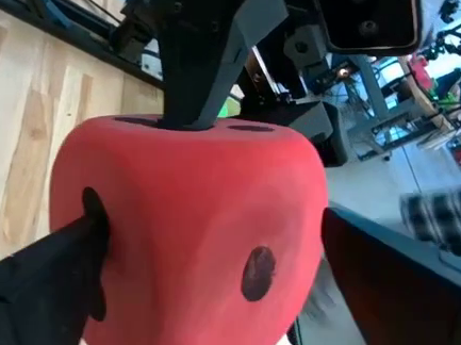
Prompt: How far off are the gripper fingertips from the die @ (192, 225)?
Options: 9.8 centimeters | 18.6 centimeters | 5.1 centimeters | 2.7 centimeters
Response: 2.7 centimeters

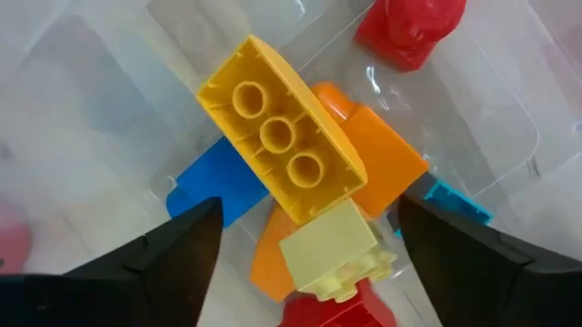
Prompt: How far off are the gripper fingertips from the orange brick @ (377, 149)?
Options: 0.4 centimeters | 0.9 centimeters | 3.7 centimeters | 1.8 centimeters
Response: 3.7 centimeters

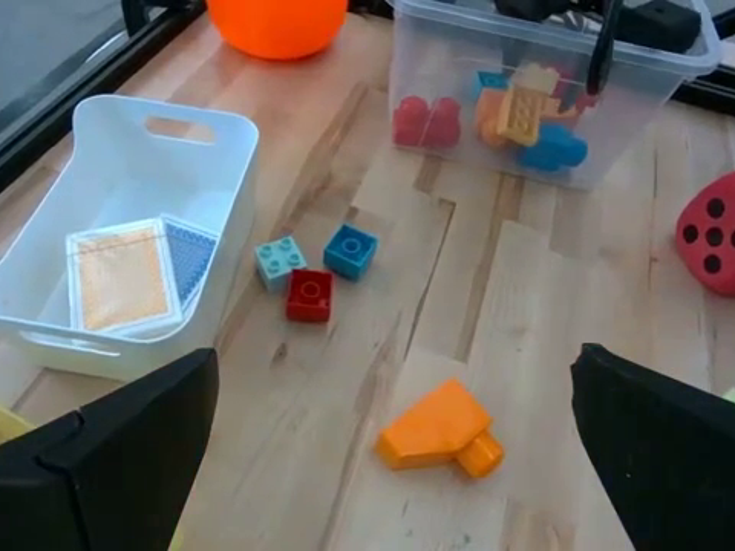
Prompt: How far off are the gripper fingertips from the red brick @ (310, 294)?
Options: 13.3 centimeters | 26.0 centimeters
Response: 26.0 centimeters

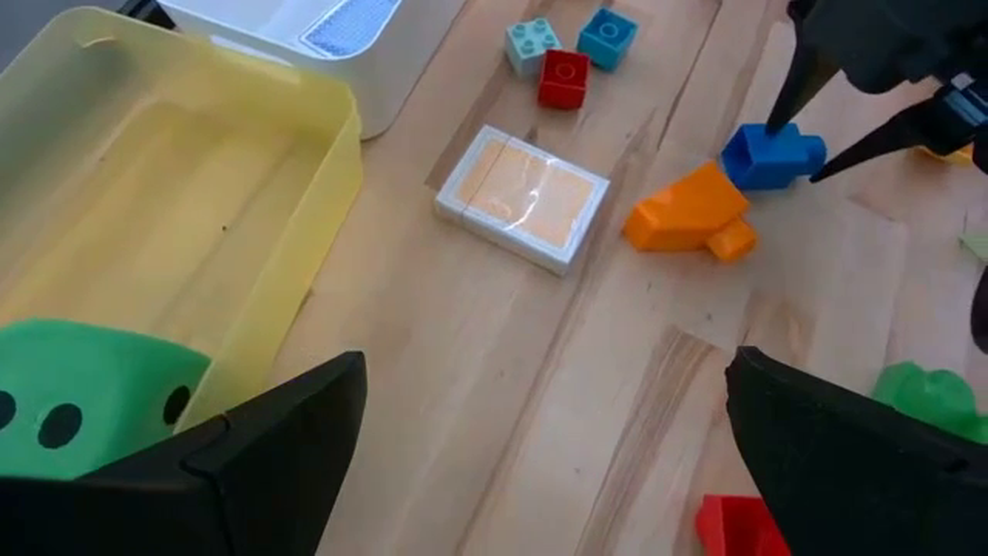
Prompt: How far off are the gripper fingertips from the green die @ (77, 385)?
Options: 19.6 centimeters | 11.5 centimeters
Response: 19.6 centimeters

